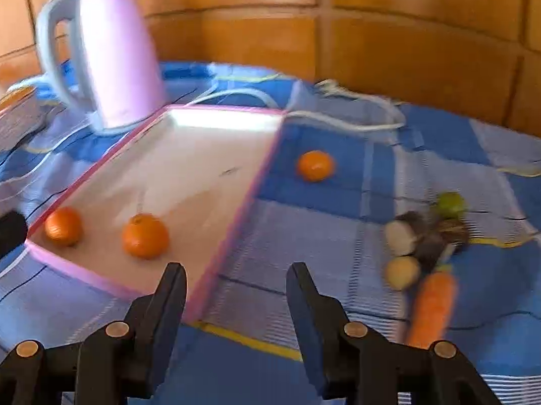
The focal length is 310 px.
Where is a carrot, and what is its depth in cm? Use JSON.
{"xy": [439, 287], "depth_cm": 18.4}
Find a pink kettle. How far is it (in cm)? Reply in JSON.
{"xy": [114, 62], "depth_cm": 40.1}
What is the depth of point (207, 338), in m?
0.196
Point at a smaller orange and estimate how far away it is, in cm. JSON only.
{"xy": [316, 164], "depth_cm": 32.2}
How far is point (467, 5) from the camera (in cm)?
34.1
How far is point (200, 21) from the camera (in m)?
0.537
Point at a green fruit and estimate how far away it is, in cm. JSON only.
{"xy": [450, 205], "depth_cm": 25.6}
